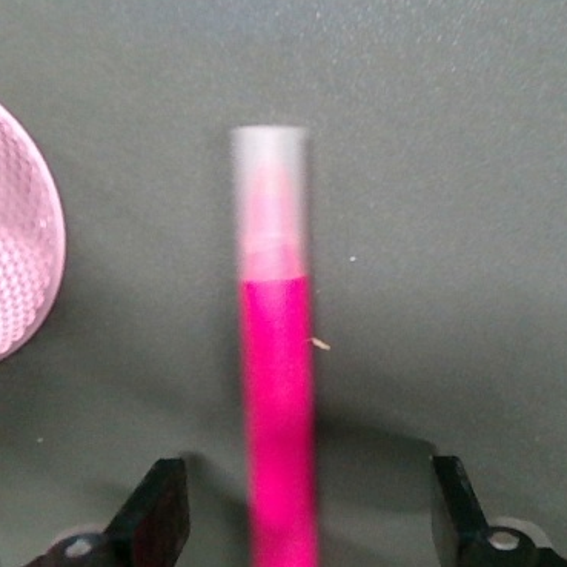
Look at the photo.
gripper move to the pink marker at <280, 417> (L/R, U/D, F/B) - Left: 6 mm; up: 32 mm; back: 17 mm
